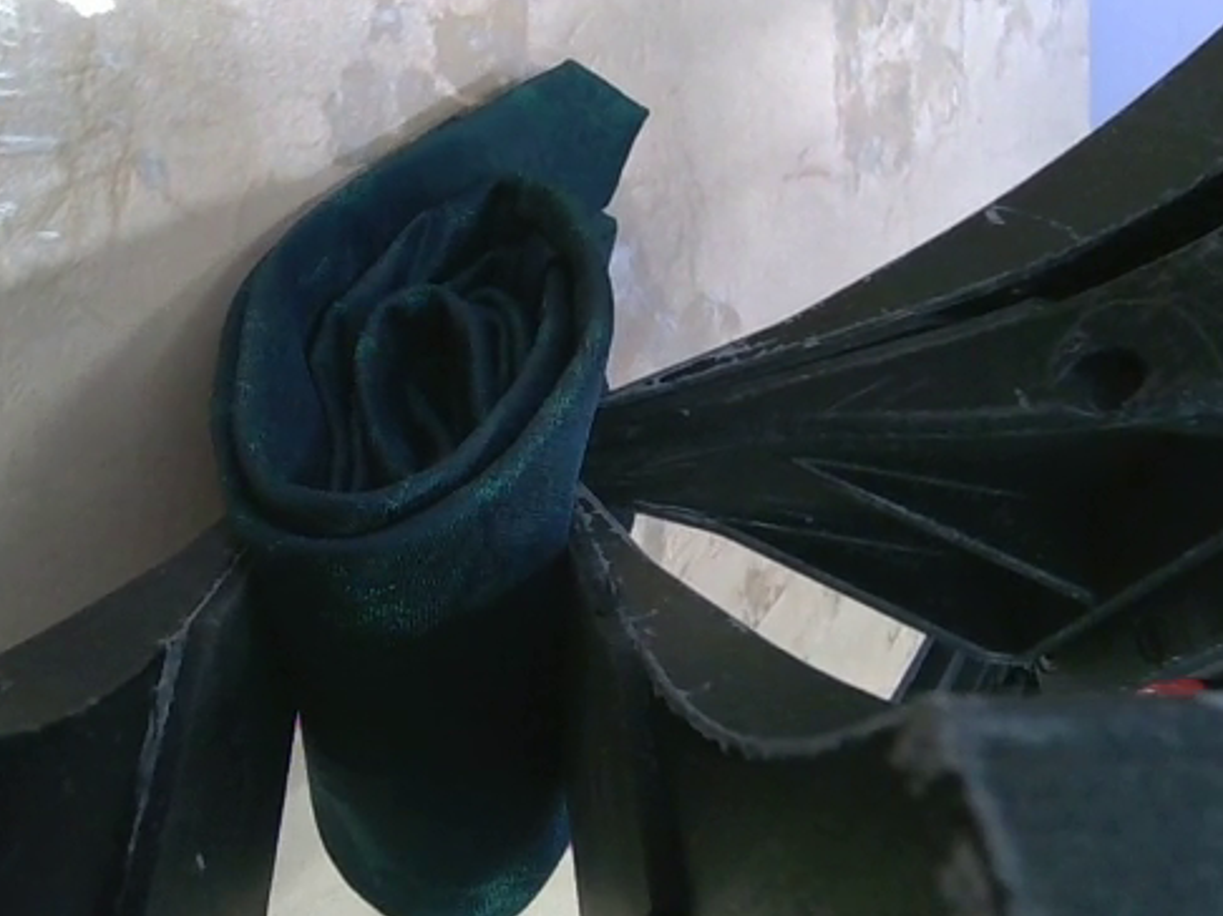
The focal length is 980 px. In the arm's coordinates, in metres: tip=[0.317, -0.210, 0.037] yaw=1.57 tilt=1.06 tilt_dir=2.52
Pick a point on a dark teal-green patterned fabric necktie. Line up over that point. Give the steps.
Dark teal-green patterned fabric necktie: pixel (413, 346)
Spot straight below the gripper: (306, 470)
Offset right in the image ≈ 0.003 m
Offset up in the image ≈ 0.022 m
Image right, in the arm's axes = (cos(yaw), sin(yaw)) = (cos(1.57), sin(1.57)) = (0.001, 1.000)
Image up, in the arm's axes = (-sin(yaw), cos(yaw)) = (-1.000, 0.001)
Move = offset right × image right + offset up × image up = 0.003 × (0.001, 1.000) + 0.022 × (-1.000, 0.001) = (-0.022, 0.003) m
Goal = tip + move = (0.317, -0.210) + (-0.022, 0.003) = (0.295, -0.207) m
Length of the move = √((-0.022)² + 0.003²) = 0.022 m
Lined up before the move (within 0.02 m)? 0.022 ≥ 0.02, so no
